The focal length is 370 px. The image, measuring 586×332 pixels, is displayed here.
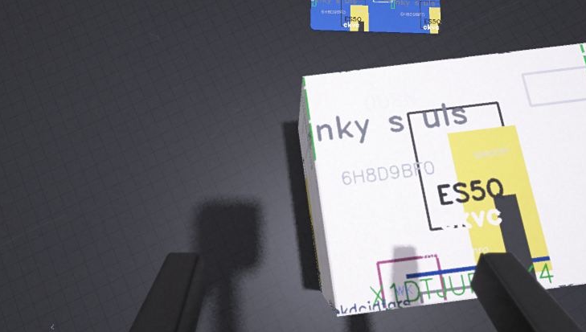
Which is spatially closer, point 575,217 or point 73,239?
point 575,217

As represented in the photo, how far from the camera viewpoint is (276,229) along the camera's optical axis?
0.721ft

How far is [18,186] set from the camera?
0.223 meters

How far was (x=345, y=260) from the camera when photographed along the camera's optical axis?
14.3 cm

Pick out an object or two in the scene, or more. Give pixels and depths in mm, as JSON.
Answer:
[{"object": "box", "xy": [464, 174], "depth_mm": 150}, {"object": "card", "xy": [375, 2], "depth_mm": 250}]

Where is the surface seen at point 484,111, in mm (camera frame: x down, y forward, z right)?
(-23, 156, 80)

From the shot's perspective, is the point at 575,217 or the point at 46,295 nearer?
the point at 575,217

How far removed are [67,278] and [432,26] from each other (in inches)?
10.81

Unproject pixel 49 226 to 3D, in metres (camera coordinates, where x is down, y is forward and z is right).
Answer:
(0.036, 0.218, -0.145)

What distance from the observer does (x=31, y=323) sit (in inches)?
8.17

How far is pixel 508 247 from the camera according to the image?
145 millimetres

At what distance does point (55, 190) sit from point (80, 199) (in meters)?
0.017

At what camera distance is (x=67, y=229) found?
0.218m

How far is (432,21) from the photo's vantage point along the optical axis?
0.812ft

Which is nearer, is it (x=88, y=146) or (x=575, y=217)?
(x=575, y=217)

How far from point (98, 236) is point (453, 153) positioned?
0.648 ft

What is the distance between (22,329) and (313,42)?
243 millimetres

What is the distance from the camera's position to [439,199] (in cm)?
14.8
